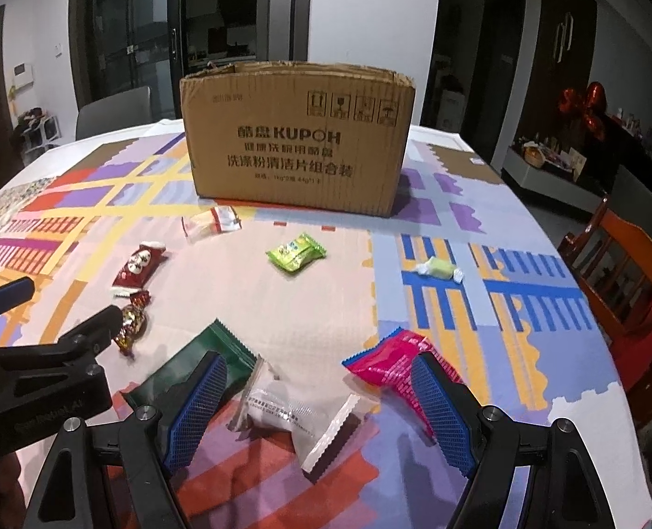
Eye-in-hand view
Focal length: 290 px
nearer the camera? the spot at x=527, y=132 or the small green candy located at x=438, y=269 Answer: The small green candy located at x=438, y=269.
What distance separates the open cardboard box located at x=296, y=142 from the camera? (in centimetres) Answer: 26.1 centimetres.
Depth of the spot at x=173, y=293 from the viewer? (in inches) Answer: 8.6 inches.
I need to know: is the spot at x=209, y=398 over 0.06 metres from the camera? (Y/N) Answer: Y.
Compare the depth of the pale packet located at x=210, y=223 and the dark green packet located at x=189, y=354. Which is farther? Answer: The pale packet.
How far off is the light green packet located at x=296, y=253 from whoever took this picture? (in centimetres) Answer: 24.6 centimetres.
